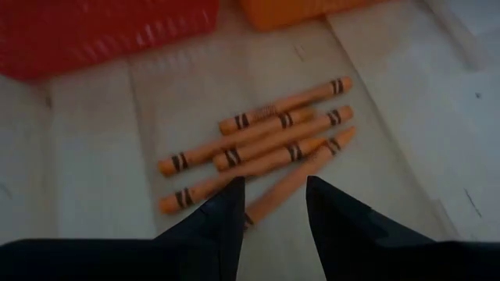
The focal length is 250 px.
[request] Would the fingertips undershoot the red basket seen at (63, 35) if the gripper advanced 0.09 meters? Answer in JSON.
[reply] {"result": false}
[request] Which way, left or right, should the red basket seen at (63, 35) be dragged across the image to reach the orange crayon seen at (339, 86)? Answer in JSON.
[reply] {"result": "right"}
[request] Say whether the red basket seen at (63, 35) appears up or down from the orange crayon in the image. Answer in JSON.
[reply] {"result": "up"}
